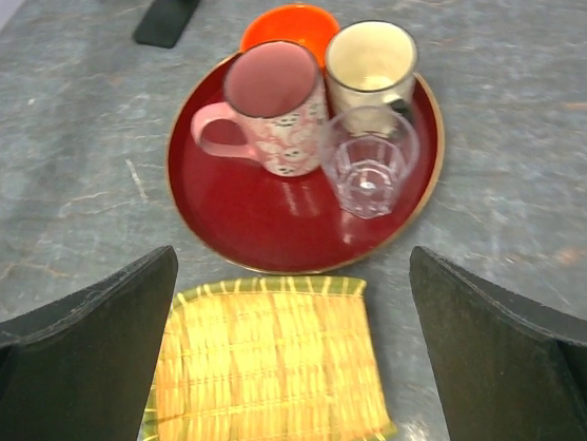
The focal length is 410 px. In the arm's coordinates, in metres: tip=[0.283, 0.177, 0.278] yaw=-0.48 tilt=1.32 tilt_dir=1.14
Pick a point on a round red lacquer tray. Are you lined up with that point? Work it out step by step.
Round red lacquer tray: pixel (268, 223)
Going straight down, the gripper lands at: (342, 338)
Error right in the image ≈ -0.073 m
Error up in the image ≈ 0.120 m
Image right, in the arm's axes = (cos(yaw), sin(yaw)) = (cos(-0.48), sin(-0.48)) = (0.887, -0.462)
Image up, in the arm's axes = (-sin(yaw), cos(yaw)) = (0.462, 0.887)
Move = error right · image right + error up · image up = -0.073 · (0.887, -0.462) + 0.120 · (0.462, 0.887) = (-0.009, 0.140) m
Goal = tip + move = (0.283, 0.177) + (-0.009, 0.140) = (0.274, 0.317) m
Distance to move = √((-0.009)² + 0.140²) = 0.140 m
Lined up (within 0.02 m)? 0.140 ≥ 0.02, so no
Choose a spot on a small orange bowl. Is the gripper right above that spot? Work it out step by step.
Small orange bowl: pixel (307, 25)
Going straight down, the gripper lands at: (342, 338)
Error right in the image ≈ -0.020 m
Error up in the image ≈ 0.344 m
Image right, in the arm's axes = (cos(yaw), sin(yaw)) = (cos(-0.48), sin(-0.48)) = (0.887, -0.462)
Image up, in the arm's axes = (-sin(yaw), cos(yaw)) = (0.462, 0.887)
Move = error right · image right + error up · image up = -0.020 · (0.887, -0.462) + 0.344 · (0.462, 0.887) = (0.141, 0.314) m
Goal = tip + move = (0.283, 0.177) + (0.141, 0.314) = (0.424, 0.491) m
Distance to move = √(0.141² + 0.314²) = 0.344 m
Lined up (within 0.02 m)? 0.344 ≥ 0.02, so no
